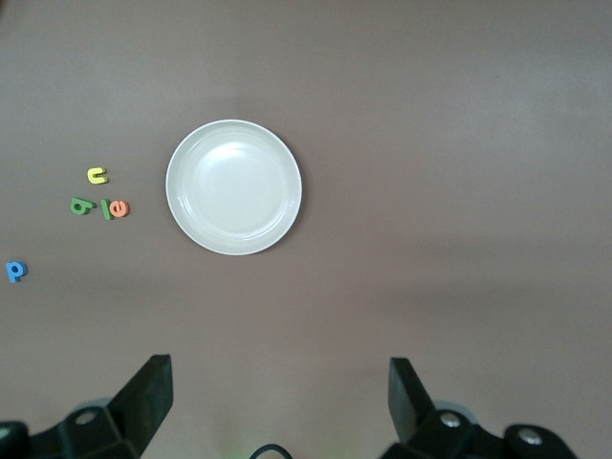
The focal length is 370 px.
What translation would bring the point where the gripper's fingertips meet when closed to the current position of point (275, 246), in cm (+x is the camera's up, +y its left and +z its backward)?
(3.6, 4.0, -41.8)

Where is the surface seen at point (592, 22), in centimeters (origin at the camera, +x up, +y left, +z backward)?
(29.0, -39.5, -51.2)

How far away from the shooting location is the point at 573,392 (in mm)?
617

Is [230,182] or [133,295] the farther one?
[133,295]

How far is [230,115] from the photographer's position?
544 millimetres

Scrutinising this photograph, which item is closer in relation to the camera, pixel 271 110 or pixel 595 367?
pixel 271 110

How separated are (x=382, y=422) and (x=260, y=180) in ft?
1.520

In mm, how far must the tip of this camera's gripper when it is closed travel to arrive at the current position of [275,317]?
451

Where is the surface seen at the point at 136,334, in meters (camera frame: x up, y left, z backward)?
(-0.173, 0.288, -0.615)

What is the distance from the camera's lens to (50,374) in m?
0.633

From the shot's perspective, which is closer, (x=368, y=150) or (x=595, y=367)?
(x=368, y=150)

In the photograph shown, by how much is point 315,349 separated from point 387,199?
0.895 feet

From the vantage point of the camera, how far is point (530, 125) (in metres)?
0.540

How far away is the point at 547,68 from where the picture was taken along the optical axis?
0.524m

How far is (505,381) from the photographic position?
0.618 m

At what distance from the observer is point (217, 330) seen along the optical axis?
61.1cm

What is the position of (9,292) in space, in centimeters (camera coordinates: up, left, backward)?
(-10.1, 49.4, -60.5)

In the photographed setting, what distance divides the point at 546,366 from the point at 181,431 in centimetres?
63.7

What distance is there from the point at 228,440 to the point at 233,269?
0.318 meters

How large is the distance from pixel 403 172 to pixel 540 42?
261 millimetres

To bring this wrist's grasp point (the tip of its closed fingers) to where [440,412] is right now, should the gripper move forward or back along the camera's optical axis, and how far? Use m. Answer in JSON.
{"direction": "back", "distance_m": 0.057}

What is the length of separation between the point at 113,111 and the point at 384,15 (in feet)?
1.367

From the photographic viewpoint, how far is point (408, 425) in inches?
4.73

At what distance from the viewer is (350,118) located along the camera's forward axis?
0.542m

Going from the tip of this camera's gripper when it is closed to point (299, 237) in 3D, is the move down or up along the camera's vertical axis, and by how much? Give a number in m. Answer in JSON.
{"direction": "up", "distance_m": 0.049}
